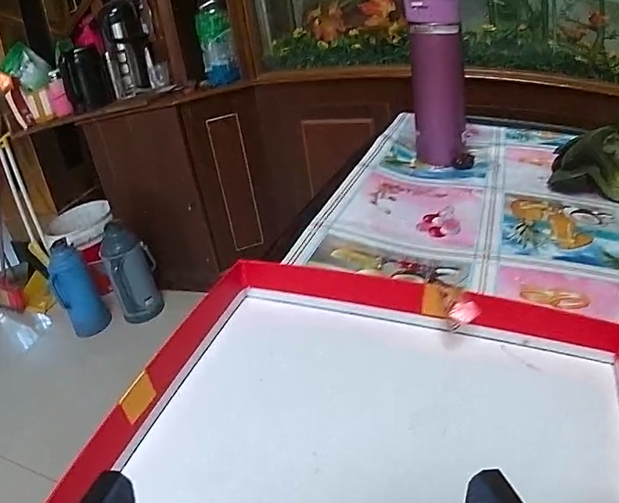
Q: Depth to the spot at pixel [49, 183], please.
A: 185.1 cm
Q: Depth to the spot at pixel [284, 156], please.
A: 155.9 cm
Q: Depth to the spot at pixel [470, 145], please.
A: 61.5 cm
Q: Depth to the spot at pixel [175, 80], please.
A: 152.1 cm
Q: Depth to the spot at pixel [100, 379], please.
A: 142.0 cm
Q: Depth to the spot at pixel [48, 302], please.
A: 187.7 cm
